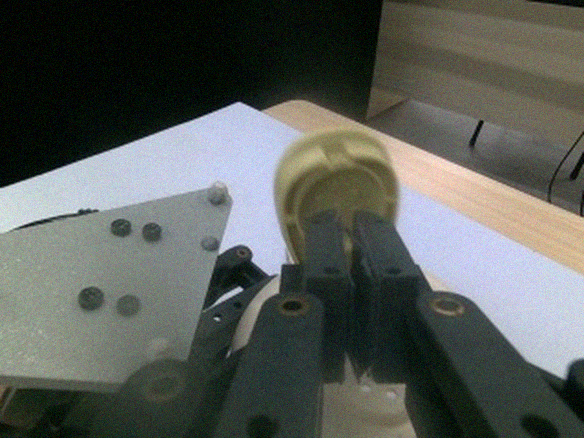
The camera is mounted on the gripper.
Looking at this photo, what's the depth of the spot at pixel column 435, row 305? 6.9 cm.
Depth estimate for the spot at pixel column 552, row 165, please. 156.0 cm.
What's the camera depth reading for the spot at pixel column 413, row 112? 199.7 cm.
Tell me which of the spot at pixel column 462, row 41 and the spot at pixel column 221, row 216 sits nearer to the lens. The spot at pixel column 221, row 216.
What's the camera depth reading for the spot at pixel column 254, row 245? 31.7 cm.
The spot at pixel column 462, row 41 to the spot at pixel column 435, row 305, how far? 144.9 cm.
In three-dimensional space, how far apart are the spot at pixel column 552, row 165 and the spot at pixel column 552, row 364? 164.3 cm.
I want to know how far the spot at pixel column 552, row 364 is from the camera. 22.4 cm.
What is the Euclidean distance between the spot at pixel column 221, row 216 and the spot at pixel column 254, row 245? 20.8 cm.
